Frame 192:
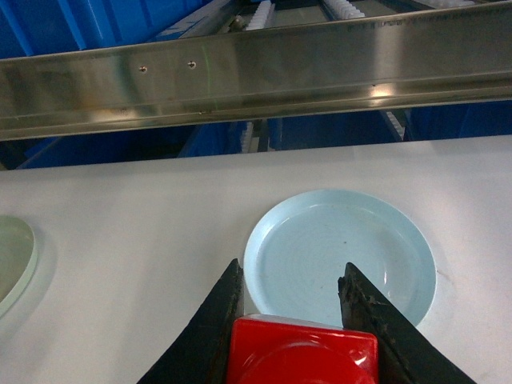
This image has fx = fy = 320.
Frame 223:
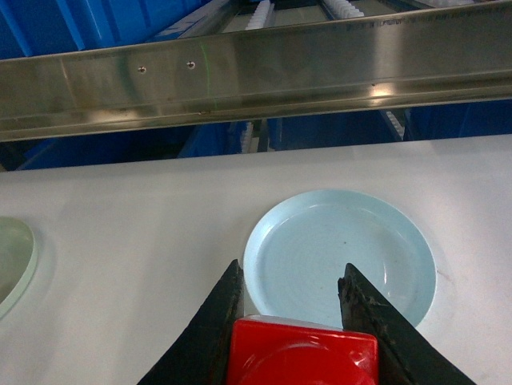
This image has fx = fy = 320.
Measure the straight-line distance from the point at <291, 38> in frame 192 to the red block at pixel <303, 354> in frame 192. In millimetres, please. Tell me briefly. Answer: Looks like 327 mm.
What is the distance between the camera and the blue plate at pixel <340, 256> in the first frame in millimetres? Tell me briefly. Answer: About 335 mm.
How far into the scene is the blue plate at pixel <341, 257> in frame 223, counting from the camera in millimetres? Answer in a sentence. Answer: That's 335 mm.
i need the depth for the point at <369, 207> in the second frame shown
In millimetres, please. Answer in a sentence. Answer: I'd estimate 367 mm.
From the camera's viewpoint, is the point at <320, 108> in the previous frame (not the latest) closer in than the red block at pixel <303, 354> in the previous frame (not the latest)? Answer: no
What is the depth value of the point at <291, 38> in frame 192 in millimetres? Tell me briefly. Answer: 326 mm from the camera.
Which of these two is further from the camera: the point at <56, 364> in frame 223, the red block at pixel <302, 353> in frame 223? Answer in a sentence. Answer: The point at <56, 364> in frame 223 is the farther one.
